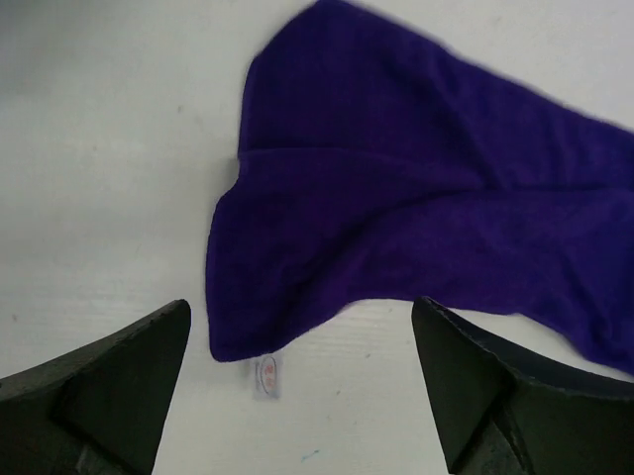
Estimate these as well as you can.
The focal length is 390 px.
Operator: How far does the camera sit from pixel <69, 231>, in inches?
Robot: Close to 9 inches.
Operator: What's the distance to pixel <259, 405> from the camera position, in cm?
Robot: Pixel <259, 405> sits about 29 centimetres away.
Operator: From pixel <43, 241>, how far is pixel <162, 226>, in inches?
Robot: I'd say 3 inches.
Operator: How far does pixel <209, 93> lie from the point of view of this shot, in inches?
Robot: Around 10 inches.
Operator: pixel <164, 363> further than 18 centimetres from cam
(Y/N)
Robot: N
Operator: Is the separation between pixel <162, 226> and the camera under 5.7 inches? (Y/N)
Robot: N
